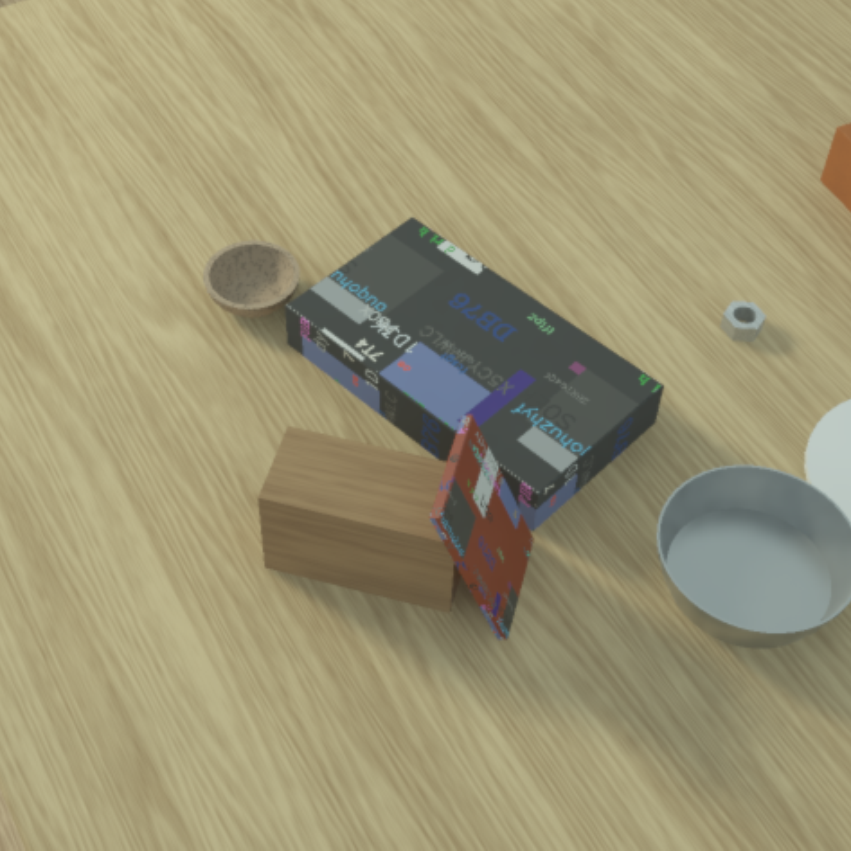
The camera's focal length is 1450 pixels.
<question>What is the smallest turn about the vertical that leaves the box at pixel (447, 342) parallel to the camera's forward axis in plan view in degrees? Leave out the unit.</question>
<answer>49</answer>
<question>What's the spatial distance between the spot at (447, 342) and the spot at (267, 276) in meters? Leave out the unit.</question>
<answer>0.123</answer>
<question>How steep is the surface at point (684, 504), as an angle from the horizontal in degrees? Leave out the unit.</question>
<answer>74</answer>
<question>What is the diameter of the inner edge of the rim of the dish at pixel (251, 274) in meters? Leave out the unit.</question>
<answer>0.045</answer>
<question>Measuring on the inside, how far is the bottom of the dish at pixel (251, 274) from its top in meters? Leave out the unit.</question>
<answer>0.015</answer>
